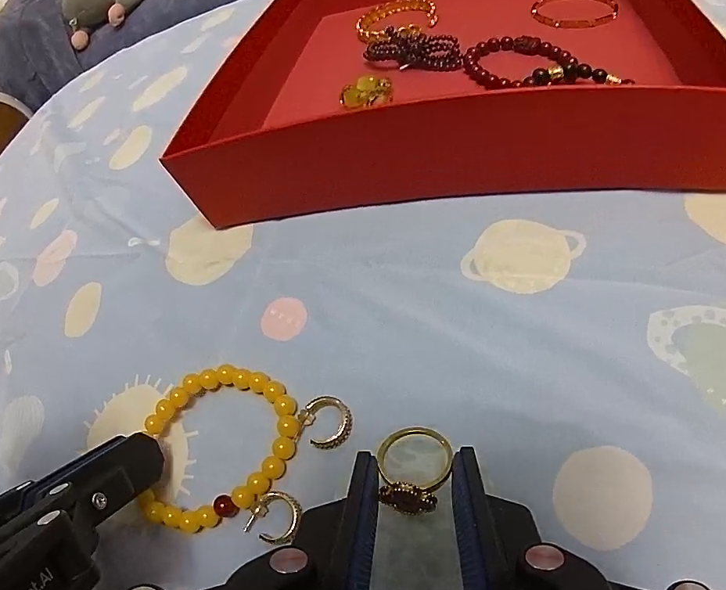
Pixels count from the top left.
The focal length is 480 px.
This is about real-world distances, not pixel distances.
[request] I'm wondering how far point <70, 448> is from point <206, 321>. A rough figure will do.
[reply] about 4 inches
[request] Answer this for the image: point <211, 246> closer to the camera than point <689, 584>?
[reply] no
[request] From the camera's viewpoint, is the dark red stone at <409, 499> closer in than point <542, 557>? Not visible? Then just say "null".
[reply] no
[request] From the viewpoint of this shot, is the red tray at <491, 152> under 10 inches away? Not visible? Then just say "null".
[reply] yes
